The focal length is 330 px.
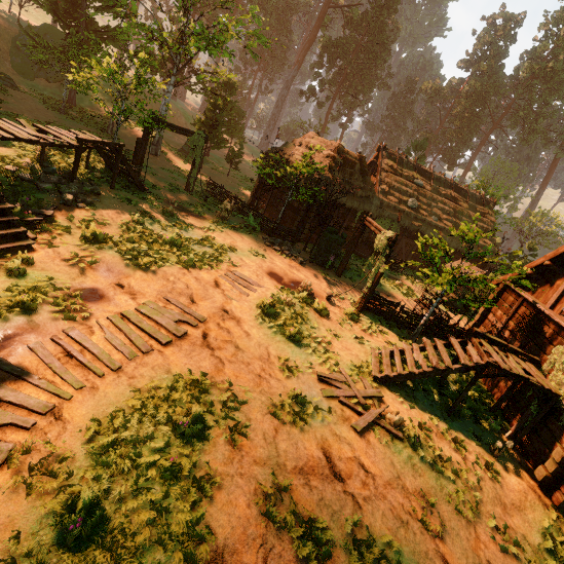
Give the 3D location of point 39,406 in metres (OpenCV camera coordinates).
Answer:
(-3.97, 2.04, 5.71)

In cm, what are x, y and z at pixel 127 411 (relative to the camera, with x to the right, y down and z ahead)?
(-281, 237, 627)

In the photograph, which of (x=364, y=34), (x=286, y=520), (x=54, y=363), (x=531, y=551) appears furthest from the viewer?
(x=364, y=34)

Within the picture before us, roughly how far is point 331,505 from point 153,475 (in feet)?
10.7

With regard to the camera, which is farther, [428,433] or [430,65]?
[430,65]

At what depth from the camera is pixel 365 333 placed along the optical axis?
12.8 m

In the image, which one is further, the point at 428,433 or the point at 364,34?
the point at 364,34

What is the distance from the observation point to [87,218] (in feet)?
38.2

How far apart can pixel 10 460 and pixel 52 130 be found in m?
12.3

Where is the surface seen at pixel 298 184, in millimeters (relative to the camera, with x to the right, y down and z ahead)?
(1000, -5723, 19060)

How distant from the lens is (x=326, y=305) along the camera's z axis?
13.9 meters

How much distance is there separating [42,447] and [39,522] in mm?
1089

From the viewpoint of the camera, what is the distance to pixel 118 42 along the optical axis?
27976mm

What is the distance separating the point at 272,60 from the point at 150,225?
55885 millimetres

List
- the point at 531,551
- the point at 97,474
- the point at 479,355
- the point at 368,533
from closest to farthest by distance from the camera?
1. the point at 97,474
2. the point at 368,533
3. the point at 531,551
4. the point at 479,355

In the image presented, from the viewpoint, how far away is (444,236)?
25728 millimetres

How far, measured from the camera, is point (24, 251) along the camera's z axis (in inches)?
366

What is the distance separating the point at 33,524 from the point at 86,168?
48.2 ft

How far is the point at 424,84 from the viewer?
182 ft

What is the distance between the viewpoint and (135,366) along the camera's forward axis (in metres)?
7.25

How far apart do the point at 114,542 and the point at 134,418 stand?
1906 mm

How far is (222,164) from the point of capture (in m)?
36.9

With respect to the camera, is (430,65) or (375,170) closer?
(375,170)
